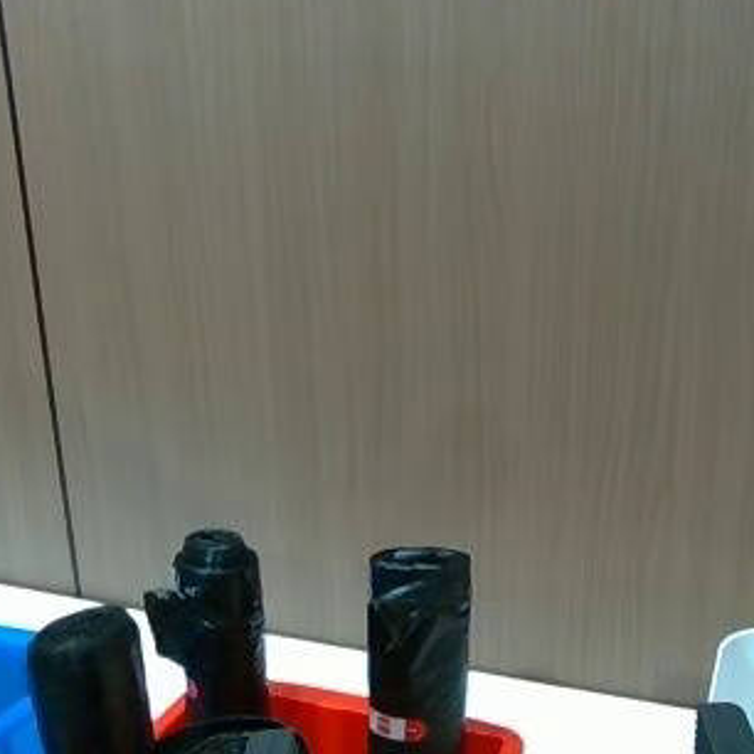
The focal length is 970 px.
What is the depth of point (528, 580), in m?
0.625
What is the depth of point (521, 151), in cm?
54.6
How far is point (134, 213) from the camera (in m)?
0.634
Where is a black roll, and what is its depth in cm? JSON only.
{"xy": [417, 614], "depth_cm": 41.6}
